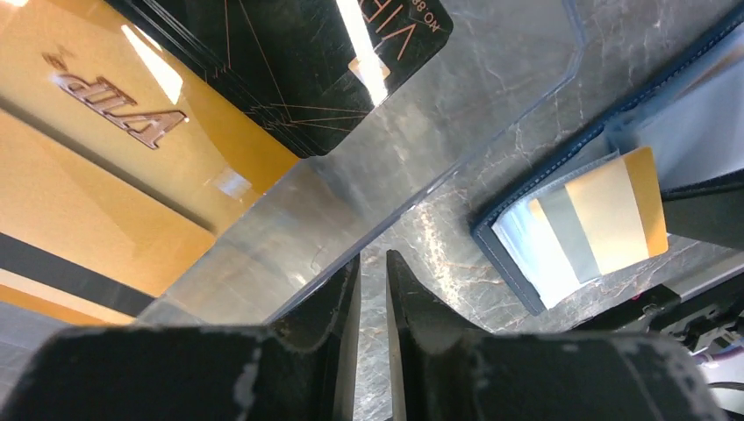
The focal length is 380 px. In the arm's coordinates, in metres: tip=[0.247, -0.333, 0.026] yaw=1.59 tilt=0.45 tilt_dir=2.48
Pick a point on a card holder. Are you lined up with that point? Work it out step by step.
Card holder: pixel (693, 59)
Spot straight below the gripper: (360, 233)
Error right in the image ≈ 0.144 m
Error up in the image ≈ 0.066 m
Image right, in the arm's axes = (cos(yaw), sin(yaw)) = (cos(1.59), sin(1.59)) = (-0.019, 1.000)
Image up, in the arm's axes = (-sin(yaw), cos(yaw)) = (-1.000, -0.019)
Move = error right × image right + error up × image up = 0.144 × (-0.019, 1.000) + 0.066 × (-1.000, -0.019) = (-0.069, 0.143) m
Target = tip + move = (0.247, -0.333) + (-0.069, 0.143) = (0.178, -0.190) m
Length of the move = √((-0.069)² + 0.143²) = 0.159 m
Lined up (within 0.02 m)? 0.159 ≥ 0.02, so no
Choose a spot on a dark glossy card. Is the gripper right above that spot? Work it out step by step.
Dark glossy card: pixel (282, 53)
Spot straight below the gripper: (360, 233)
Error right in the image ≈ -0.026 m
Error up in the image ≈ 0.077 m
Image right, in the arm's axes = (cos(yaw), sin(yaw)) = (cos(1.59), sin(1.59)) = (-0.019, 1.000)
Image up, in the arm's axes = (-sin(yaw), cos(yaw)) = (-1.000, -0.019)
Move = error right × image right + error up × image up = -0.026 × (-0.019, 1.000) + 0.077 × (-1.000, -0.019) = (-0.077, -0.027) m
Target = tip + move = (0.247, -0.333) + (-0.077, -0.027) = (0.170, -0.360) m
Length of the move = √((-0.077)² + (-0.027)²) = 0.082 m
Lined up (within 0.02 m)? 0.082 ≥ 0.02, so no
